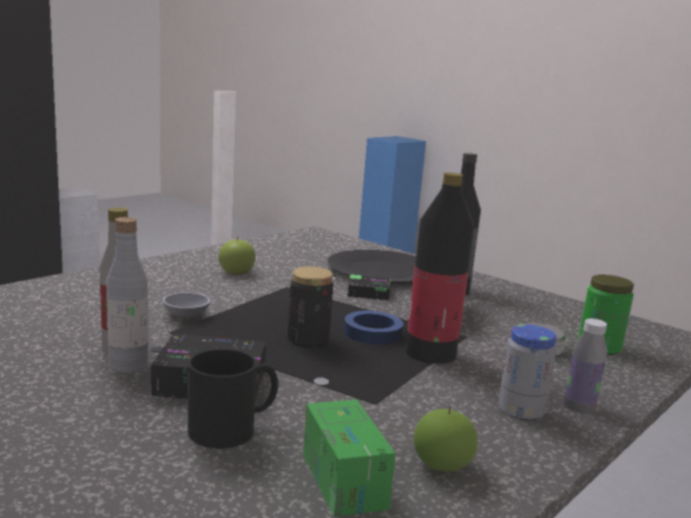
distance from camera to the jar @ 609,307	50.4 inches
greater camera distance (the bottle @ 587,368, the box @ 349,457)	the bottle
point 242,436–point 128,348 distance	10.7 inches
